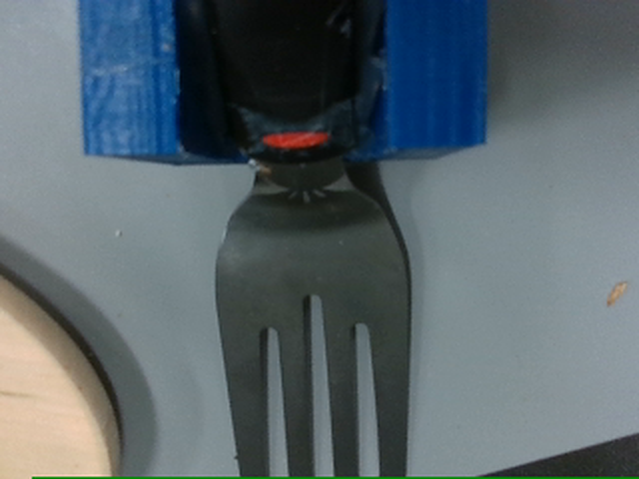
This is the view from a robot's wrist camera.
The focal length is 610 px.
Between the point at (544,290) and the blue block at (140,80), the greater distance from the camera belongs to the point at (544,290).
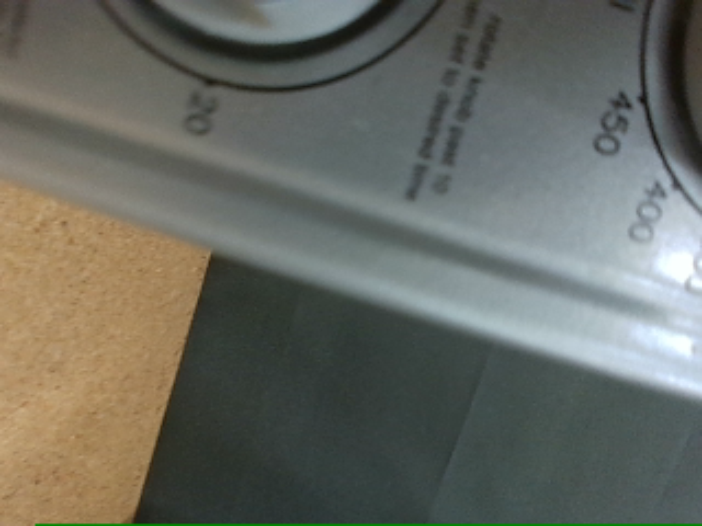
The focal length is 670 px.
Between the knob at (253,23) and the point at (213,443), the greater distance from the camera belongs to the point at (213,443).
